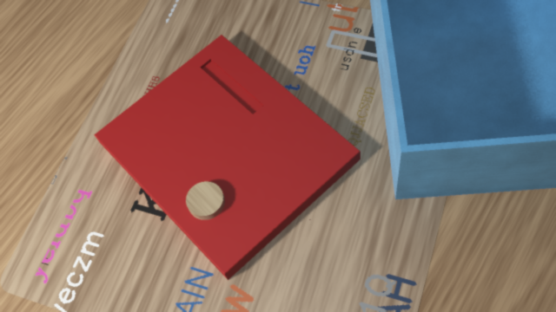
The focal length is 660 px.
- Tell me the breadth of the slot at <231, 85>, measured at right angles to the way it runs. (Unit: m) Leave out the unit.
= 0.012
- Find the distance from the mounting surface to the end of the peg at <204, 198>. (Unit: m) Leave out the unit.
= 0.007
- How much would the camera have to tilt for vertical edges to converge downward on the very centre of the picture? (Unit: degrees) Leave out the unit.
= 28
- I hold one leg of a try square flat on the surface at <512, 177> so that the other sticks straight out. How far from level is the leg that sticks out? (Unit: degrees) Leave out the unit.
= 0
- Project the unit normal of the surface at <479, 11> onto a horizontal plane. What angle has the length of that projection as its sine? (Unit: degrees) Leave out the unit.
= 0
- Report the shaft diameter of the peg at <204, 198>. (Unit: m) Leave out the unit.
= 0.027
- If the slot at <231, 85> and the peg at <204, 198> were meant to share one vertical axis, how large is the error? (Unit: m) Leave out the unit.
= 0.103
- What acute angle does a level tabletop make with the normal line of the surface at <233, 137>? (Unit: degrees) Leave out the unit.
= 90
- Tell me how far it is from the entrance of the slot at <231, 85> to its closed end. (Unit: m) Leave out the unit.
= 0.003
